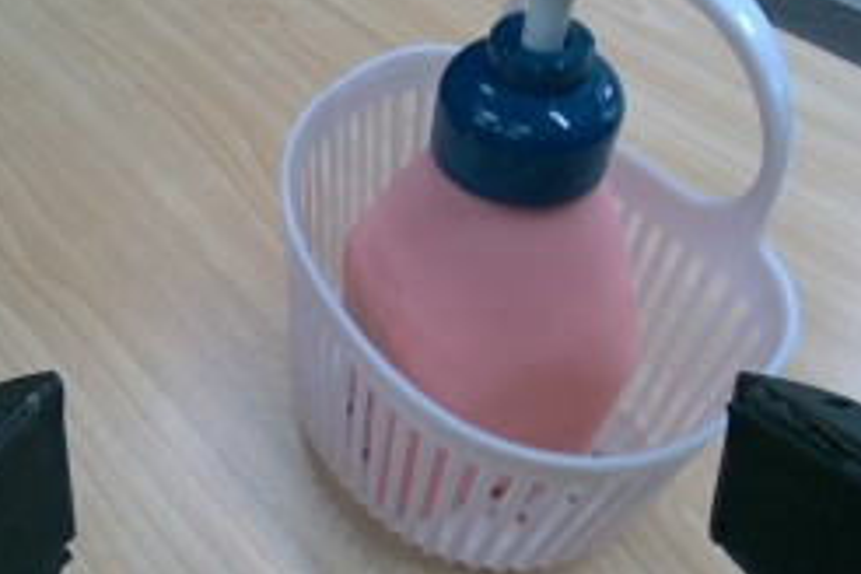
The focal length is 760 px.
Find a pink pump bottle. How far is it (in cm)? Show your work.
Position in the image: (491, 302)
Opposite edges: (366, 211), (610, 194)
Size in pixels = sqrt((610 - 366)^2 + (211 - 194)^2) = 245 px
Real size ≈ 5.7 cm
Distance = focal length * real size / size in pixels = 760 * 5.7 / 245 = 17.7 cm
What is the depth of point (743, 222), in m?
0.17
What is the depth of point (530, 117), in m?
0.14
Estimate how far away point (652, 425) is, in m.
0.23
